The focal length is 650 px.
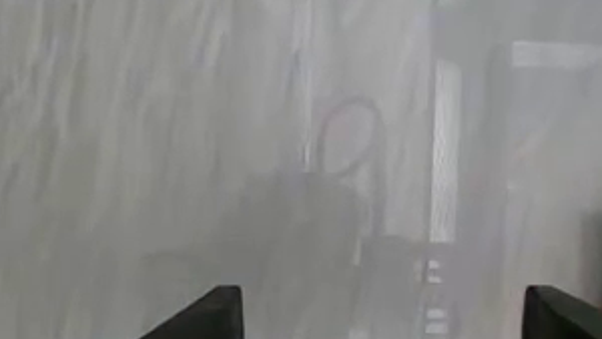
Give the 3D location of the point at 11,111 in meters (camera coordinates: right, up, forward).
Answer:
(-0.088, 0.017, 0.201)

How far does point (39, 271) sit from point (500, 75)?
0.154m

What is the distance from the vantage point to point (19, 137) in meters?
0.200

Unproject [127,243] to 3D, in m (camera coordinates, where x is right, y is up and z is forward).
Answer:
(-0.052, -0.023, 0.198)

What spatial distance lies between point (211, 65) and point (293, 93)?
0.087 feet

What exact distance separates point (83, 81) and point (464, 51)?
11.8 cm

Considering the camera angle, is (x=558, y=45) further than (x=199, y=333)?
Yes

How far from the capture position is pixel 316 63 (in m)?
0.204

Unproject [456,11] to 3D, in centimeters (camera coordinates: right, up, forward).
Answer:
(4.9, 4.9, 20.6)

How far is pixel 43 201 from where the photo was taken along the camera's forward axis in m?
0.199

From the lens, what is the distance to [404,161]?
0.201 m

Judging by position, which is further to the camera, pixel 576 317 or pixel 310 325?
pixel 310 325

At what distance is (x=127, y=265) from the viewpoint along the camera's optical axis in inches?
7.77

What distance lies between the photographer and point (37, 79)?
0.662 ft

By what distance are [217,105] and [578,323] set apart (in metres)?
0.136

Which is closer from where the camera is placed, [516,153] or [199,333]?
[199,333]

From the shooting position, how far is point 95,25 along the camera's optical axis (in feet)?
0.668

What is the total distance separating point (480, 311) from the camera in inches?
7.78

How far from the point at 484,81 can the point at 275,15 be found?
6.8cm

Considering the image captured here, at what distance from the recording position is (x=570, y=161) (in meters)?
0.202
